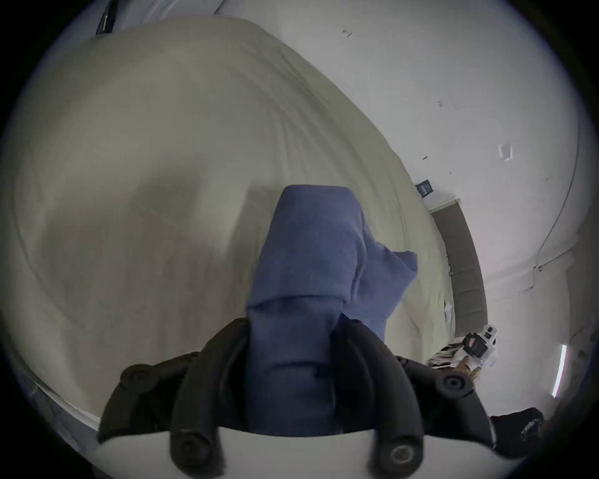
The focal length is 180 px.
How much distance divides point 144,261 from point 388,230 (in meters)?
0.37

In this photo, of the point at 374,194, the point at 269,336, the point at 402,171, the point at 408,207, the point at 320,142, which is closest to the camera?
the point at 269,336

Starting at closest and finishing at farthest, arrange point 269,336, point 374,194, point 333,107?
point 269,336, point 374,194, point 333,107

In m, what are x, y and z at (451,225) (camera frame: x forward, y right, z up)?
(1.168, 1.319, 0.125)

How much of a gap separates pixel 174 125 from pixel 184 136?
0.02 metres

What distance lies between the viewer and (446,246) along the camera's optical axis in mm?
1150

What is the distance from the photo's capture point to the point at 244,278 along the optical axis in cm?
12.2

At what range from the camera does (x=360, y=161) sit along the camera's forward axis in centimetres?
33.6

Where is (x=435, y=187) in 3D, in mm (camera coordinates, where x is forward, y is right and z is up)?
(1204, 1184, 463)

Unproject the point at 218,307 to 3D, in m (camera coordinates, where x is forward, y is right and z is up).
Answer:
(0.104, -0.054, -0.045)

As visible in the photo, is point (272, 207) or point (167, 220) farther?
point (272, 207)

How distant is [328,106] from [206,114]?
34.4 centimetres

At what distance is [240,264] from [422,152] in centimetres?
141.6

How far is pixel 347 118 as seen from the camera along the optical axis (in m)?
0.41

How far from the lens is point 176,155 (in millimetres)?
105

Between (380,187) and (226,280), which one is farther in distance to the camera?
(380,187)

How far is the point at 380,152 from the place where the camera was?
1.797 feet

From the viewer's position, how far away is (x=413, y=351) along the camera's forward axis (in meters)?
0.30

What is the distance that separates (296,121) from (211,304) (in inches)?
10.06

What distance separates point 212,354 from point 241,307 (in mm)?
52

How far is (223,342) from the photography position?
0.07 meters

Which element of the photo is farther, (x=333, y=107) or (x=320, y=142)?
(x=333, y=107)

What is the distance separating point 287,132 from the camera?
0.654 feet
